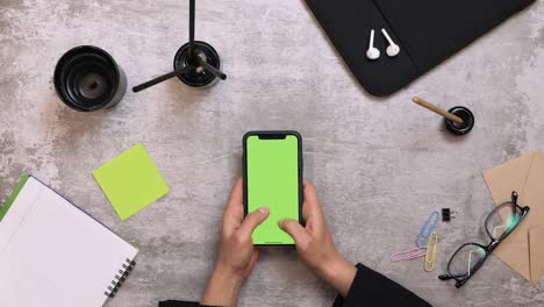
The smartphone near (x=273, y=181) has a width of 7.4 centimetres.
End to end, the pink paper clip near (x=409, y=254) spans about 4.7 centimetres.
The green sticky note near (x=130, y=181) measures 7.9 centimetres across.
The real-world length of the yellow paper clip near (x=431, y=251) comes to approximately 5.3 centimetres.
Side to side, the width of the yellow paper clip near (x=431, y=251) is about 1.1 centimetres.
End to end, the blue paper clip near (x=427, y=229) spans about 5.2 centimetres.
